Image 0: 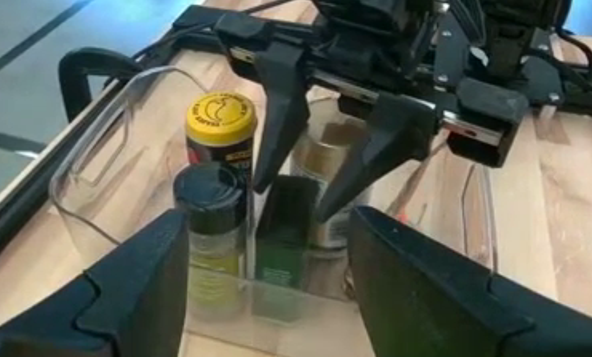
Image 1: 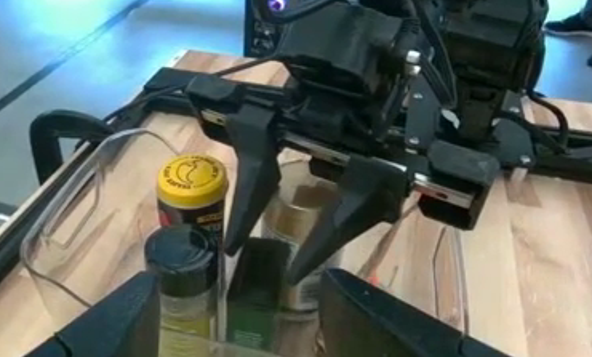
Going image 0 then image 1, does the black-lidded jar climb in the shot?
no
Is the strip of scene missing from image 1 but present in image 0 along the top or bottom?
bottom
